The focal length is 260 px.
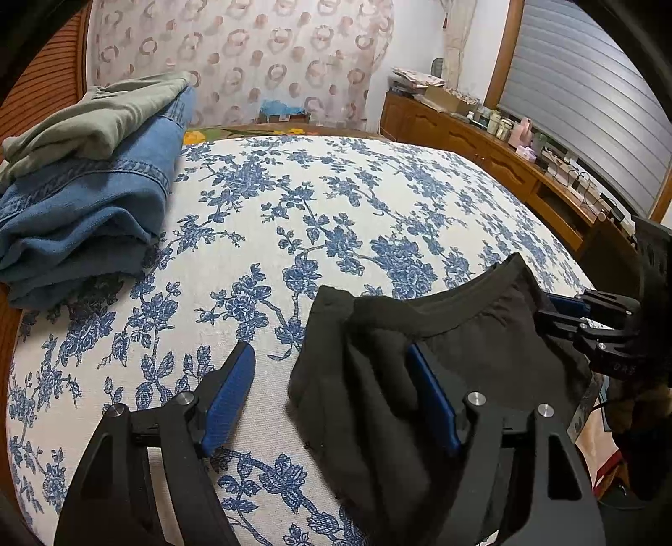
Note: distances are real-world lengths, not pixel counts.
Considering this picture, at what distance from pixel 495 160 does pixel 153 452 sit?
5.661ft

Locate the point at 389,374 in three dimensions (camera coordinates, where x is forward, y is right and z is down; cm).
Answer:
(10.5, 2.6, 3.9)

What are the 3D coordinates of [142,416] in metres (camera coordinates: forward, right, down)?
(0.062, -0.062, 0.044)

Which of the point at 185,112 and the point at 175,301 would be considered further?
the point at 185,112

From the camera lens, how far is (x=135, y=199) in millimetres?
118

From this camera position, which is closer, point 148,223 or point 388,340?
point 388,340

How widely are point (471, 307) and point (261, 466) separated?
0.522 ft

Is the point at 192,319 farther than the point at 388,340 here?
Yes

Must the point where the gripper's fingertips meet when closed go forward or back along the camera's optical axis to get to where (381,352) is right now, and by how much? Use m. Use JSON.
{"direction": "back", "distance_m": 0.019}

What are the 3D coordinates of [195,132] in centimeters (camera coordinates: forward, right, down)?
(104.1, -68.6, -77.2)

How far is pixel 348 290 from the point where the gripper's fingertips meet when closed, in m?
0.051

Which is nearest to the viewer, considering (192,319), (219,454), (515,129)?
(219,454)

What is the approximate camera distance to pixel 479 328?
0.501 feet

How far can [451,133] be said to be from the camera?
4.635 ft

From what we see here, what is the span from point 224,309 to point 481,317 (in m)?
0.169

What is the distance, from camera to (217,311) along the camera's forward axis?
0.142 metres

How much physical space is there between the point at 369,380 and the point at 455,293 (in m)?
0.101

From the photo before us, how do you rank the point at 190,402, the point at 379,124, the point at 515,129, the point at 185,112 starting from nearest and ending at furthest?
1. the point at 190,402
2. the point at 185,112
3. the point at 515,129
4. the point at 379,124

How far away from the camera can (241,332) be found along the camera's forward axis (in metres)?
0.137

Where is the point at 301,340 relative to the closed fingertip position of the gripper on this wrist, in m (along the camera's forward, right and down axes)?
(0.010, -0.015, -0.003)

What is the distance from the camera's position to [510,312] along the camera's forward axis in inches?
6.55

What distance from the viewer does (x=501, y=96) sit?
1.295m

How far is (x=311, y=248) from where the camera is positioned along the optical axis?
0.625 feet

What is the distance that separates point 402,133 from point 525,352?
2.183 metres

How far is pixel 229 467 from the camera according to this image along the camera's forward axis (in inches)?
3.52

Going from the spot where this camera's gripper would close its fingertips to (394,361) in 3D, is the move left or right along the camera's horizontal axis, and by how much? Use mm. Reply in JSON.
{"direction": "right", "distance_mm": 29}

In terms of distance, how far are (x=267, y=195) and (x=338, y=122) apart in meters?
2.111
